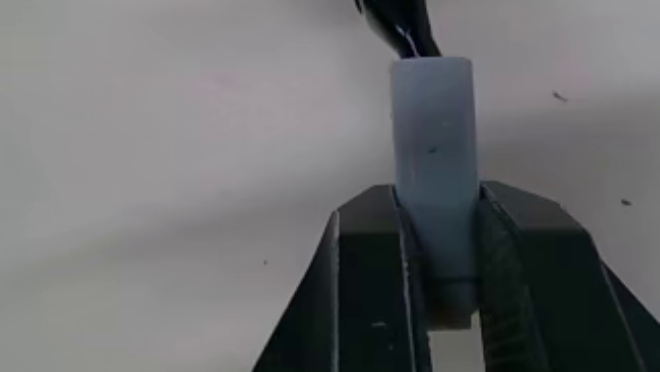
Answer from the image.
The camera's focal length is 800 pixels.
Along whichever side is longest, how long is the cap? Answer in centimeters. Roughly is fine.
3 centimetres

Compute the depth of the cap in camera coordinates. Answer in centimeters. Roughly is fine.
10 centimetres

